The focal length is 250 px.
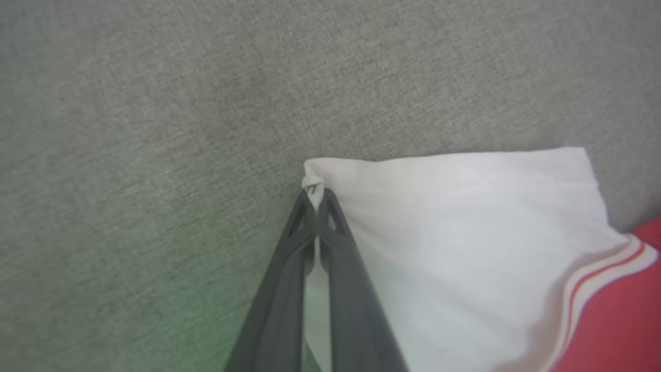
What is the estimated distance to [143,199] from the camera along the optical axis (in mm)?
91

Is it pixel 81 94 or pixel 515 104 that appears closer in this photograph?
pixel 81 94

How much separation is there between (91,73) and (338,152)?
3.86 inches

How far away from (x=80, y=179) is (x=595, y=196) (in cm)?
21.6

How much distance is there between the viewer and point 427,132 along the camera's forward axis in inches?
4.12

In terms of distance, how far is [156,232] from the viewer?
91 millimetres

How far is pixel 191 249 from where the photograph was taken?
92 mm

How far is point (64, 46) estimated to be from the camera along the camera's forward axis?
0.09 meters

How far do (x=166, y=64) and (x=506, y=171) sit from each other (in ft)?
0.47

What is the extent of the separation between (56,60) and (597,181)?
240mm

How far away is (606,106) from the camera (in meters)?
0.12

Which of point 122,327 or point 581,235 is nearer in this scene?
point 122,327

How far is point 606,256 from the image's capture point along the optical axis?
0.362ft

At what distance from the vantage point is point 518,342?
0.341ft

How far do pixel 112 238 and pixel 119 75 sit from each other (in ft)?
0.20

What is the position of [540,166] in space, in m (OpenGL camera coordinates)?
(0.093, 0.005, -0.109)

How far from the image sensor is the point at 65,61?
91 mm

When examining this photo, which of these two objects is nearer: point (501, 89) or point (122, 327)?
point (122, 327)

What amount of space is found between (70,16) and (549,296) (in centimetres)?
23.0

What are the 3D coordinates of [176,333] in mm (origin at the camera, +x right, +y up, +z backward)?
(-57, -58, -91)

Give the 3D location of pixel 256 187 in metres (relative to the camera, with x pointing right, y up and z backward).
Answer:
(-0.028, -0.004, -0.095)
